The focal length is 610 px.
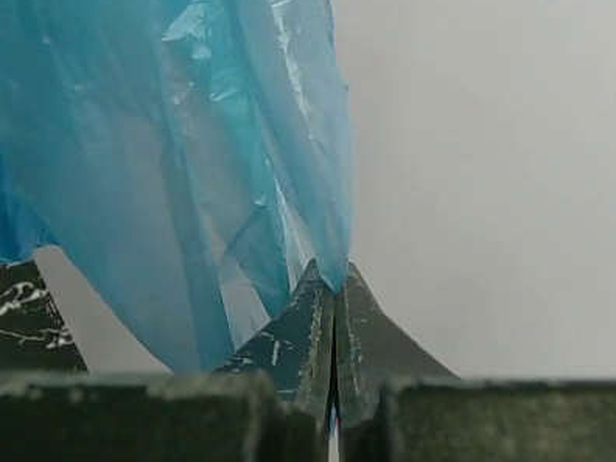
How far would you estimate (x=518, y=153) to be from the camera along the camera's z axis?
0.481m

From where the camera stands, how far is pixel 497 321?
0.494 m

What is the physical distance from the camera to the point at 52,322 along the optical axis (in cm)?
74.6

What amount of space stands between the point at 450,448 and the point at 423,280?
1.647 feet

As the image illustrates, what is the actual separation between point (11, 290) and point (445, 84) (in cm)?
55.2

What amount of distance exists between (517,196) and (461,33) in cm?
14.7

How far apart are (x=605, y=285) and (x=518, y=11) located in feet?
0.751

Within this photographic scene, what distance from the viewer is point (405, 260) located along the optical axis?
1.747ft

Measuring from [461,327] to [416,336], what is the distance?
0.042 m

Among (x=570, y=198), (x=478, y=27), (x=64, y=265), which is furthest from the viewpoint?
(x=64, y=265)

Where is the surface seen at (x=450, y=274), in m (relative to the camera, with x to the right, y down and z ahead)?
(0.121, 0.037, 0.513)

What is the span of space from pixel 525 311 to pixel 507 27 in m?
0.232

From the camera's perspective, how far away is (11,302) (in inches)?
28.55

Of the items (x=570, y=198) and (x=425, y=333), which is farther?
(x=425, y=333)

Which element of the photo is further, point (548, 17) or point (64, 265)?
point (64, 265)

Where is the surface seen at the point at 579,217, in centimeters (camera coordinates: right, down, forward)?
(21.1, -1.1, 46.1)

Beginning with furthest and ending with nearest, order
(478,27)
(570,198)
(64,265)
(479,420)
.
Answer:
1. (64,265)
2. (478,27)
3. (570,198)
4. (479,420)

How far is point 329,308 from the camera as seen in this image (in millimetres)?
112

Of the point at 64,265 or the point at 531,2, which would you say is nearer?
the point at 531,2

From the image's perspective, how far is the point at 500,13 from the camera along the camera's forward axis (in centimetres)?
48.6

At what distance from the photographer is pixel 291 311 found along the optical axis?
11.0cm

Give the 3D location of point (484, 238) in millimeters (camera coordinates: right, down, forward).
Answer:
(146, 6, 497)

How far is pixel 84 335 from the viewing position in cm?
74.4
